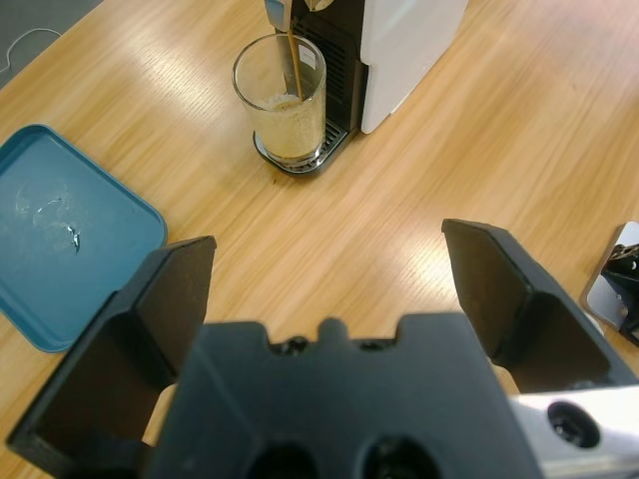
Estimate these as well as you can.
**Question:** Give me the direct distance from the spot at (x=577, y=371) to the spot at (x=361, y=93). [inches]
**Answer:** 10.5

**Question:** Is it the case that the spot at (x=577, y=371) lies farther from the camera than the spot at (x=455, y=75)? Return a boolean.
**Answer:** false

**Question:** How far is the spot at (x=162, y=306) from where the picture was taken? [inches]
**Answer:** 3.3

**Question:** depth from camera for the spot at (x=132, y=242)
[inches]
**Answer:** 12.0

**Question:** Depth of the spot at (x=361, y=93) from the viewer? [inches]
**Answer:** 10.5

